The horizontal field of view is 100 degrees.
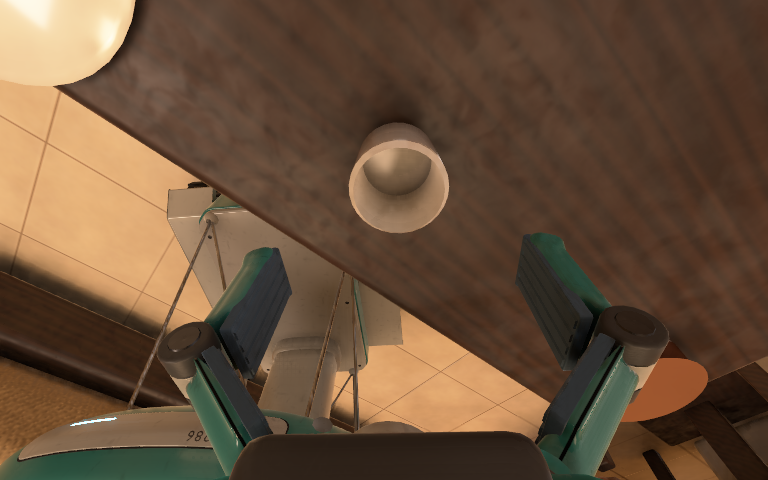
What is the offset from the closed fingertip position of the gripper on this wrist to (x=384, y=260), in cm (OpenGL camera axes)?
(-0.6, -1.4, -24.2)

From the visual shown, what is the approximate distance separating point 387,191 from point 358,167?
8.5 cm

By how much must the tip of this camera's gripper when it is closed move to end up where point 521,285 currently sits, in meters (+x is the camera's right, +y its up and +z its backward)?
(0.048, -0.008, 0.006)

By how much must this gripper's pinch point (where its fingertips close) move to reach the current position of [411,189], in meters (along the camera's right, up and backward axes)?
(0.021, 0.061, -0.190)

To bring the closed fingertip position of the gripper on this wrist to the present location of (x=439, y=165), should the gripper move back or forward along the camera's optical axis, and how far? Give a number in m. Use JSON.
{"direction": "forward", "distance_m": 0.109}

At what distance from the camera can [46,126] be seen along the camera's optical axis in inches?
30.35

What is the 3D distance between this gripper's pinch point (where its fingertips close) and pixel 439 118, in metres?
0.201

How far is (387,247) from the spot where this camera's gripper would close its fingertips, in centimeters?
23.2

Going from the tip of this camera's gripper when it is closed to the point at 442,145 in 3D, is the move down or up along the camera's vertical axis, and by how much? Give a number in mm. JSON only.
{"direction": "up", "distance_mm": 99}

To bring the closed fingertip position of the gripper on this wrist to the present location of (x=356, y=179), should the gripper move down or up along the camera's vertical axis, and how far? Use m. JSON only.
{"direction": "up", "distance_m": 0.060}

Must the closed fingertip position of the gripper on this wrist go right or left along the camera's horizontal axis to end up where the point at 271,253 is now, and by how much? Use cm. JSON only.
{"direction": "left", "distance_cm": 5.1}

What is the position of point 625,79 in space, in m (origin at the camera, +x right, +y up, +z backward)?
(0.203, 0.135, -0.274)

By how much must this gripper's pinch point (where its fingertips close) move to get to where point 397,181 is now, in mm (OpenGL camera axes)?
(7, 68, -186)

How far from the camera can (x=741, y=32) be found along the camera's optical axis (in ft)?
0.836

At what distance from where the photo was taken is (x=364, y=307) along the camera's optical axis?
0.863 m

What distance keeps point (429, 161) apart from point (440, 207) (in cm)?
6.9

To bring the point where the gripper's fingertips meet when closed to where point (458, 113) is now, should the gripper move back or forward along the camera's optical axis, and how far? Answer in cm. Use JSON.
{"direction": "forward", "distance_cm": 15.4}

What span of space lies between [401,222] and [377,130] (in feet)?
0.275

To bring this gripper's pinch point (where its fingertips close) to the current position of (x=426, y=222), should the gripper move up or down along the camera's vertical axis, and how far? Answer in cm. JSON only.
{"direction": "up", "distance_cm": 2.5}

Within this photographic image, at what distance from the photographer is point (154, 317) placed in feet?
3.645
